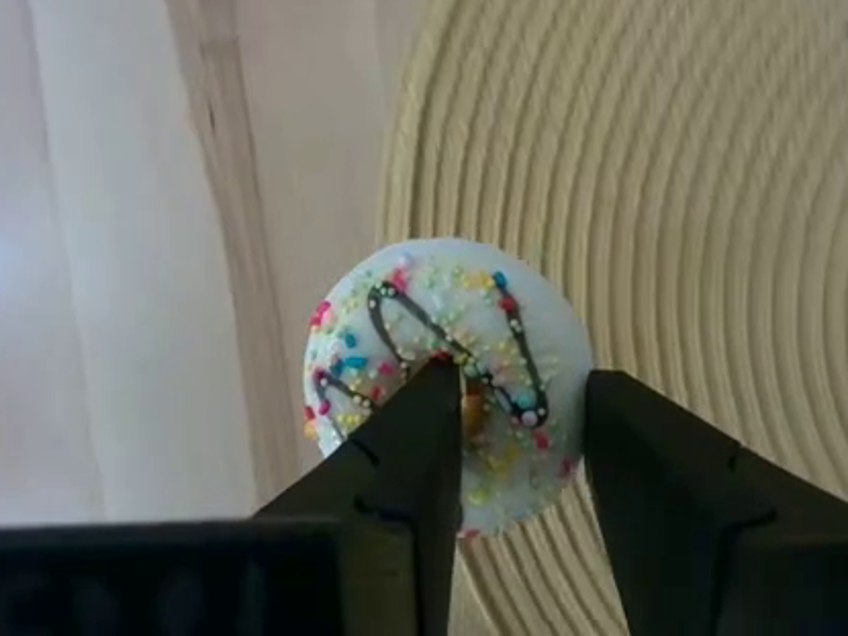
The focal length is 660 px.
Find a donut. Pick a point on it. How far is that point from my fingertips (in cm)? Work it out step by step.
Where the fingertips would meet: pixel (530, 390), depth ≈ 11.0 cm
Donut: pixel (444, 299), depth ≈ 9.8 cm
Forward = object depth - fingertip depth = 9.8 - 11.0 = -1.2 cm
Right of the fingertips ≈ -1.4 cm
Down from the fingertips ≈ -1.5 cm
Distance = √(forward² + right² + down²) = √((-1.2)² + (-1.4)² + (-1.5)²) = 2.4 cm
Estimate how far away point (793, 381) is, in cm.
14.8
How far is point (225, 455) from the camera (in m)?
0.169
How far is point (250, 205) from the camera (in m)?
0.162
